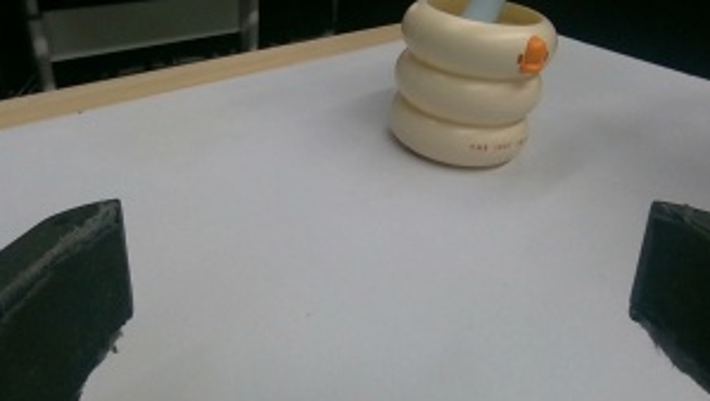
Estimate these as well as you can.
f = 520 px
Input: Does the camera see the surface at x=639, y=55 from a shorter distance than the holder near x=471, y=79?
Options: Yes | No
Output: No
Input: What is the direct line distance between the surface at x=639, y=55 and the holder near x=471, y=79?
Options: 0.897 m | 2.408 m | 1.470 m | 0.547 m
Output: 0.547 m
Input: how far away is the surface at x=34, y=119 from the surface at x=112, y=8
Options: 0.868 m | 2.305 m | 1.414 m
Output: 1.414 m
Input: please estimate depth for the surface at x=112, y=8
Options: 0.442 m | 1.588 m | 0.838 m | 3.010 m
Output: 1.588 m
Input: The surface at x=696, y=321 is how far from the camera?
Options: 0.080 m | 0.052 m
Output: 0.080 m
Input: Estimate the camera's range to the surface at x=601, y=250.
Options: 0.308 m | 0.173 m
Output: 0.308 m
